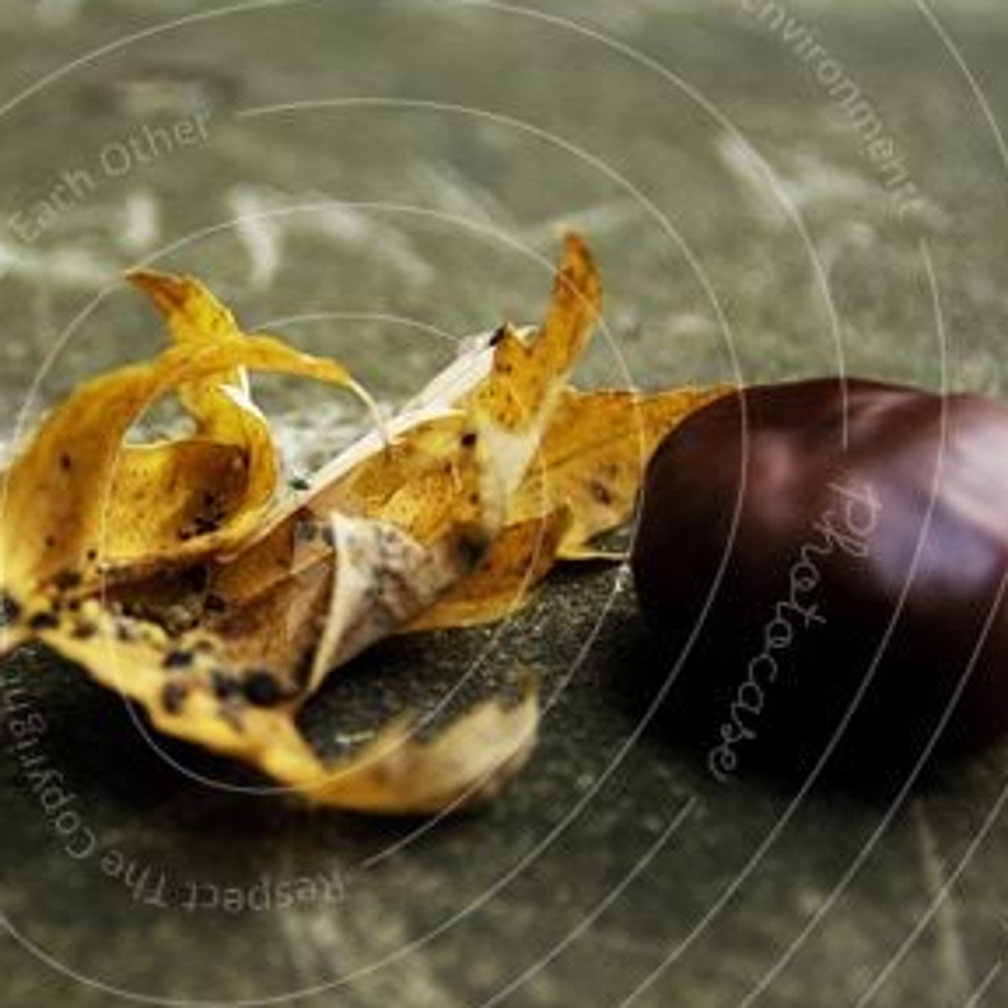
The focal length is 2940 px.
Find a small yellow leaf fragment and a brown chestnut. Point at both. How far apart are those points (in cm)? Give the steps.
Small yellow leaf fragment: at (323, 551), depth ~ 20.3 cm
Brown chestnut: at (862, 572), depth ~ 19.1 cm
Gap across the image ~ 3.5 cm
Depth gap = 20.3 - 19.1 = 1.2 cm
Straight-line distance = sqrt(gap across the image**2 + depth gap**2) = sqrt(3.5**2 + 1.2**2) = 3.7 cm
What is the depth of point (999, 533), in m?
0.191
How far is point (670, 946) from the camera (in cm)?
18.7
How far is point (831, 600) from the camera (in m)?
0.192
